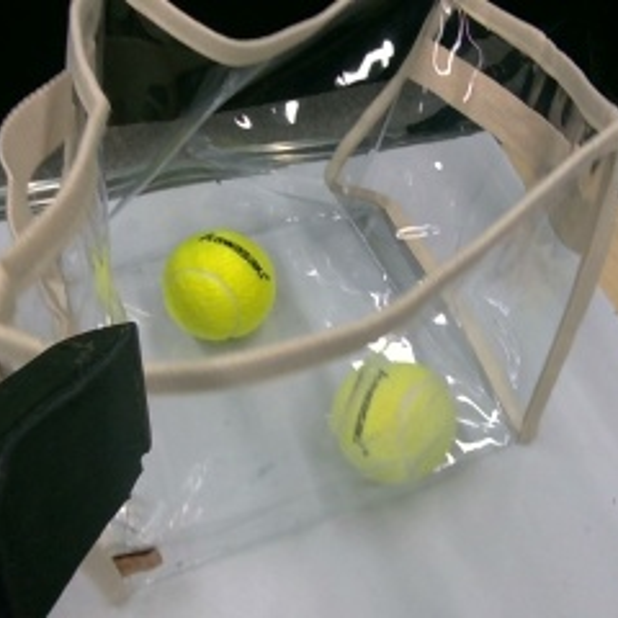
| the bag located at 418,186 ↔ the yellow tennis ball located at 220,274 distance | 7.7 inches |
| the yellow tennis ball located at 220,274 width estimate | 2.5 inches |
